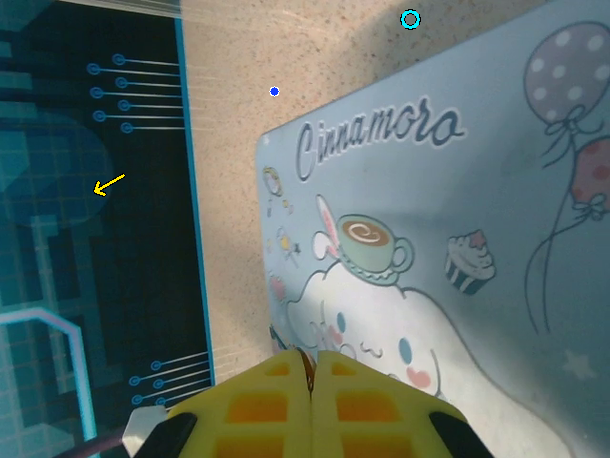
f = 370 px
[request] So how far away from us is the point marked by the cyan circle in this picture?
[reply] 19.3 cm
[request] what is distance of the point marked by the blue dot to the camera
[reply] 33.6 cm
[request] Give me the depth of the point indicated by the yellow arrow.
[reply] 61.5 cm
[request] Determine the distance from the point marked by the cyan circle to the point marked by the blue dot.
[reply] 16.6 cm
